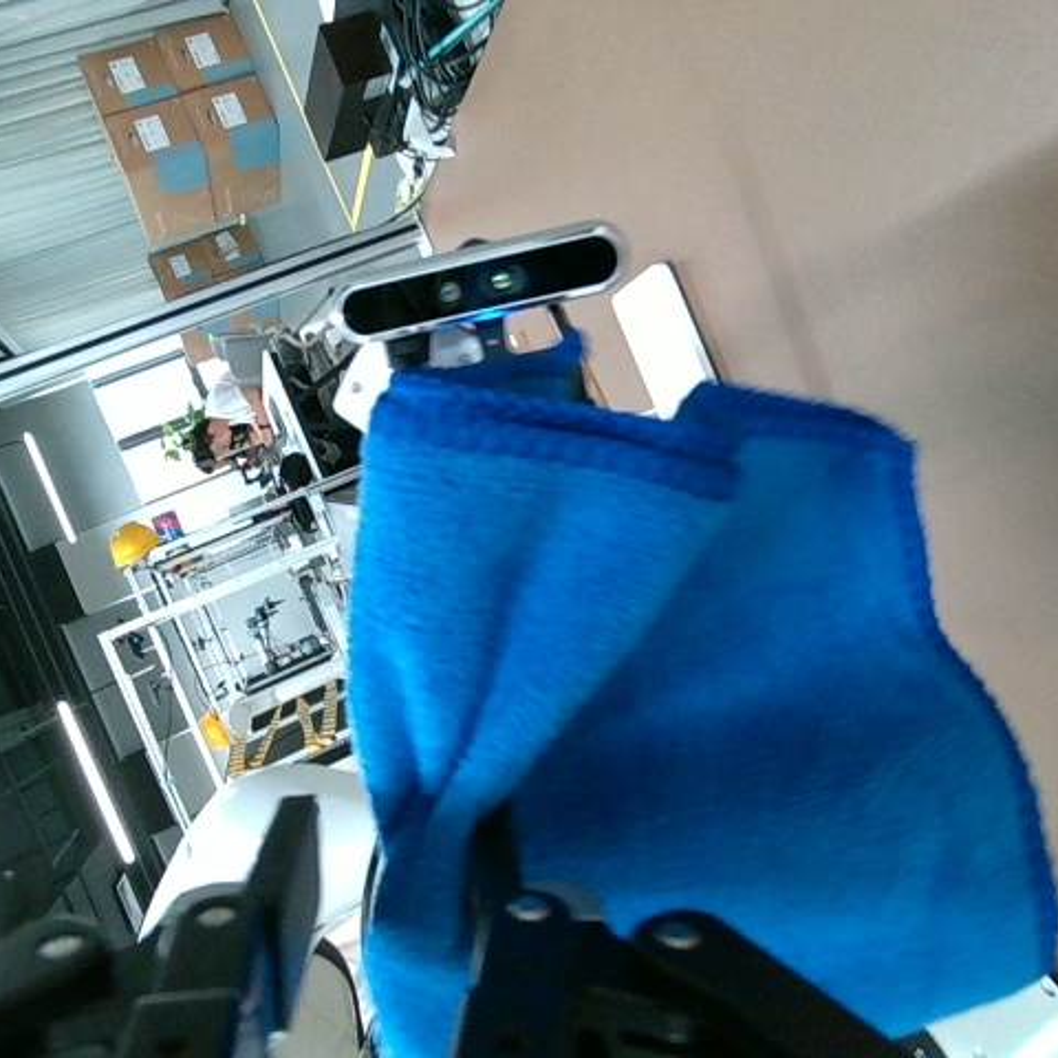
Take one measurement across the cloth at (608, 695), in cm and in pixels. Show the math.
Real span ≈ 11.5 cm
Edge pixels: (353, 708), (974, 678)
Apparent span = sqrt((974 - 353)^2 + (708 - 678)^2) = 622 px
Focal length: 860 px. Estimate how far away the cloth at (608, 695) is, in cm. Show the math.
Depth = focal length * real span / apparent span = 860 * 11.5 / 622 = 15.9 cm
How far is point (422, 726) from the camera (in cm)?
14.3
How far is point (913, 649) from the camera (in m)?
0.158
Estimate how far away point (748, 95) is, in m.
0.600
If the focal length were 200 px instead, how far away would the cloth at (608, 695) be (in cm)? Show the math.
Depth = focal length * real span / apparent span = 200 * 11.5 / 622 = 3.7 cm
